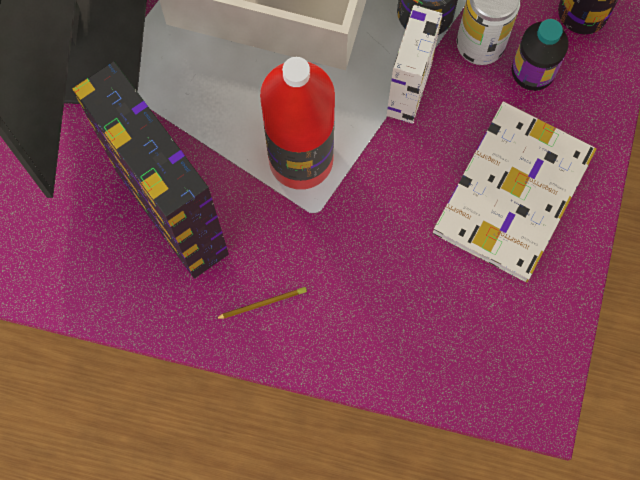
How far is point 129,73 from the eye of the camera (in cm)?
168.7

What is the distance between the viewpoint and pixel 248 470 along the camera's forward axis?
7.348 ft

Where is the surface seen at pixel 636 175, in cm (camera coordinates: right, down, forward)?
(61.4, -12.5, 238.2)

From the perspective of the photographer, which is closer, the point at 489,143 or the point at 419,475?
the point at 489,143

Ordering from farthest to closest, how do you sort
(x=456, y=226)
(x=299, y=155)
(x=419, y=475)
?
(x=419, y=475) > (x=456, y=226) > (x=299, y=155)

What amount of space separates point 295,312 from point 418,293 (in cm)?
16.4

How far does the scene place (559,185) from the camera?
64.40 inches

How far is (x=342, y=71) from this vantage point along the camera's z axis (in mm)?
1697

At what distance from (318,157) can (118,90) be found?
0.291 metres

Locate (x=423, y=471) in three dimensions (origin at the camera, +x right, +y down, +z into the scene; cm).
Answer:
(18.9, 42.2, 223.9)

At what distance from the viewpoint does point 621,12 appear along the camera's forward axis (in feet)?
5.647

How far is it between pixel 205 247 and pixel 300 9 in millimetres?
398

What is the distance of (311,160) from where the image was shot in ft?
5.061

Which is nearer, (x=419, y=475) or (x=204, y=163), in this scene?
(x=204, y=163)

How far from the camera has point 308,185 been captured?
5.381 feet

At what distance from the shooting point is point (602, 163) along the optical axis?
65.53 inches

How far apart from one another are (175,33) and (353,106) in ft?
0.887

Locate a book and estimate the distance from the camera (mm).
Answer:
[514, 191], 1634 mm
